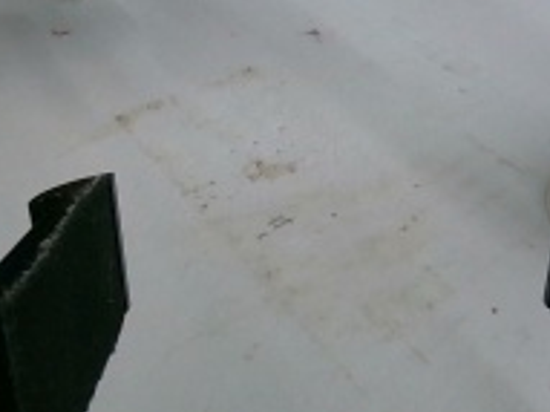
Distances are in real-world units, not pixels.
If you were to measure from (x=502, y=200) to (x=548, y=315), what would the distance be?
0.186ft

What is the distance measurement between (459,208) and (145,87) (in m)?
0.159

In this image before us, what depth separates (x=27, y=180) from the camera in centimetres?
25.8

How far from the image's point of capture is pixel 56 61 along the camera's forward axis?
0.324 meters

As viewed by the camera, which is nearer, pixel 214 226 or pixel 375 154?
pixel 214 226

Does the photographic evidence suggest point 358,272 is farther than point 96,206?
Yes

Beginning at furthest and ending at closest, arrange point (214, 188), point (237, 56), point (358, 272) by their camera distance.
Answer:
point (237, 56)
point (214, 188)
point (358, 272)

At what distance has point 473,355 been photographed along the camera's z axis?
0.635 feet

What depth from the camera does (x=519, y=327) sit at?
201 millimetres

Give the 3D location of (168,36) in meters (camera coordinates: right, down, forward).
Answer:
(-0.057, -0.090, 0.343)

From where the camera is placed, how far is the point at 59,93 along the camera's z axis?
11.91 inches

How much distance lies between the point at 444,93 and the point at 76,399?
0.252 m

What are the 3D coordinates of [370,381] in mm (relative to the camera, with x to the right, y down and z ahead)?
(29, 54, 187)

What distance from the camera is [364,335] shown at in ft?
0.655

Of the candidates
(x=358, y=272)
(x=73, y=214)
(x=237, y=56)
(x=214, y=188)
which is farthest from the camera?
(x=237, y=56)

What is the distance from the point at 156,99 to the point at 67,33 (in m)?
0.084

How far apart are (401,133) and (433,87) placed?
0.137ft

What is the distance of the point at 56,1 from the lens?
37.3cm

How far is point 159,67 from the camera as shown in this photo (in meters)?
0.319

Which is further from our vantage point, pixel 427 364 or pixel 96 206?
pixel 427 364

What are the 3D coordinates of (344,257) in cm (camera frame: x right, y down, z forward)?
(2.5, 1.9, 22.4)

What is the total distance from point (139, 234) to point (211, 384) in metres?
0.071

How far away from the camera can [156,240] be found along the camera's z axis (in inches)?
9.12
